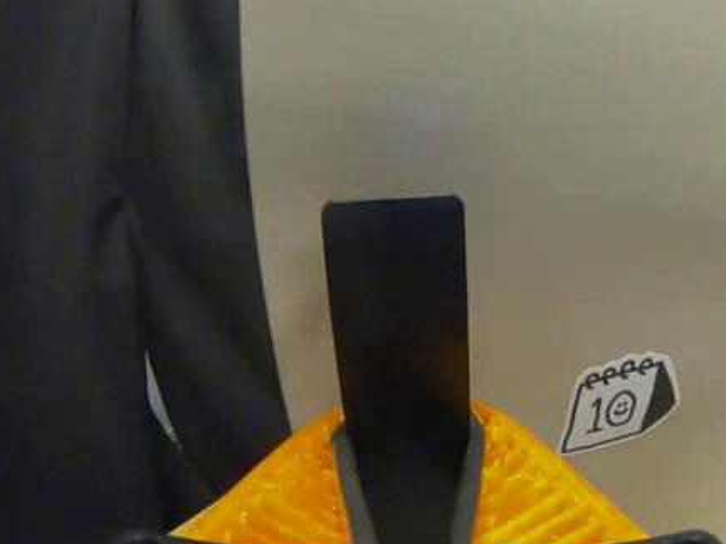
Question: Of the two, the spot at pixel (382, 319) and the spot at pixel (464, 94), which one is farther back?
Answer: spot at pixel (464, 94)

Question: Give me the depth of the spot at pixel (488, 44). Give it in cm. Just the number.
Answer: 13.3

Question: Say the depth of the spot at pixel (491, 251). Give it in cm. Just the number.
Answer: 15.0

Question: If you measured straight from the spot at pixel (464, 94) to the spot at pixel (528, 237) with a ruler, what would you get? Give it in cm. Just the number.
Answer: 5.0

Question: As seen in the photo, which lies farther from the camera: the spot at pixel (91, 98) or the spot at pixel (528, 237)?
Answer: spot at pixel (91, 98)

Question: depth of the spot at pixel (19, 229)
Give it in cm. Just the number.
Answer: 37.2

